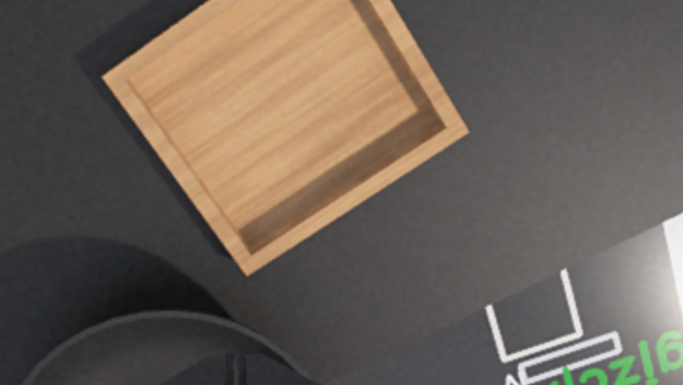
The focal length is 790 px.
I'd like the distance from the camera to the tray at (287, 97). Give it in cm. 38.2 centimetres
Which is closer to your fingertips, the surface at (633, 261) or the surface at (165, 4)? the surface at (165, 4)
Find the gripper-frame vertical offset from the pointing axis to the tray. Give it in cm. up 2.6 centimetres
